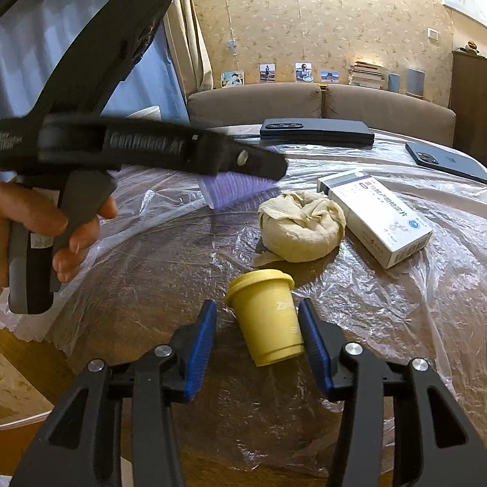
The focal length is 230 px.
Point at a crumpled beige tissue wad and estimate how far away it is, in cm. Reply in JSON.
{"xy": [300, 231], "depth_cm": 13.7}
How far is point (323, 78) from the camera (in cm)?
113.7
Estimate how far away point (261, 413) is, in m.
0.091
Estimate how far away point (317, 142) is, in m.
0.261
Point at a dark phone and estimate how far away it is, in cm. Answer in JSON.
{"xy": [450, 164], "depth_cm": 21.7}
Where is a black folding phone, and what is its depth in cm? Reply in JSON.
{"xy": [317, 132], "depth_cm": 25.8}
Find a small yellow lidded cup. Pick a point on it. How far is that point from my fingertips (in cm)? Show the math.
Where the fingertips would meet: pixel (263, 316), depth ~ 12.9 cm
Small yellow lidded cup: pixel (266, 318), depth ~ 9.8 cm
Forward = object depth - fingertip depth = 9.8 - 12.9 = -3.1 cm
Right of the fingertips ~ 0.1 cm
Down from the fingertips ~ -0.8 cm
Straight-line distance = sqrt(forward**2 + right**2 + down**2) = sqrt((-3.1)**2 + 0.1**2 + (-0.8)**2) = 3.2 cm
